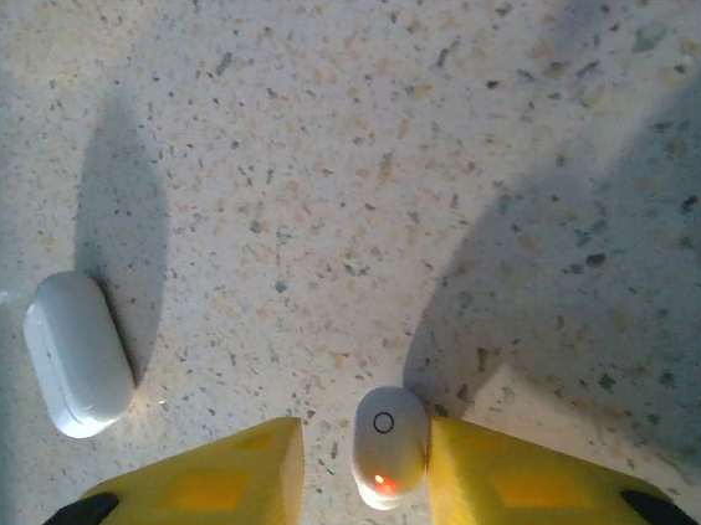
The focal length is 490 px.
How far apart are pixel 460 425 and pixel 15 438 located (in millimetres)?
297

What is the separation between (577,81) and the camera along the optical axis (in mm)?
77

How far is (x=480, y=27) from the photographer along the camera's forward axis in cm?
8.5

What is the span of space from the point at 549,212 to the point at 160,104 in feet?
0.397

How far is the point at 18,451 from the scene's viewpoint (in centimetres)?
28.1

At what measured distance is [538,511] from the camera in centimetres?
5.8

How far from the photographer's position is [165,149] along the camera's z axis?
150mm

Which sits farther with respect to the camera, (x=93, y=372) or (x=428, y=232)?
(x=93, y=372)

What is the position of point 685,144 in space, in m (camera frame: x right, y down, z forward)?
(0.048, -0.017, 0.069)

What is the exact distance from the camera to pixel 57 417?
0.576 feet

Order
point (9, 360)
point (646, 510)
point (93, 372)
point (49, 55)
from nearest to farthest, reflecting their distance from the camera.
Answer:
point (646, 510) < point (93, 372) < point (49, 55) < point (9, 360)

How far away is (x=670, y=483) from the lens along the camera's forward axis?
7.5cm

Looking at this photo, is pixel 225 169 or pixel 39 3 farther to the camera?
pixel 39 3

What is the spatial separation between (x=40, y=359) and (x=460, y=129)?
174mm

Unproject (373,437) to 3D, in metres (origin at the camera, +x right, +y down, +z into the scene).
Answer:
(0.005, 0.035, 0.097)

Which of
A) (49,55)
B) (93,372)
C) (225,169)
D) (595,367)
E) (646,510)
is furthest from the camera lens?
(49,55)

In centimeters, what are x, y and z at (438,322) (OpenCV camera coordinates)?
(1.8, 1.2, 9.8)

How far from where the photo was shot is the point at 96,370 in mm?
167

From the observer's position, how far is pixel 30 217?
8.89 inches

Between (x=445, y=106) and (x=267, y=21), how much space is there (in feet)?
0.178

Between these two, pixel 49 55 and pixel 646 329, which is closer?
pixel 646 329

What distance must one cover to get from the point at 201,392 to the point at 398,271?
0.086m

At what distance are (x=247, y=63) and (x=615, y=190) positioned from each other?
92mm
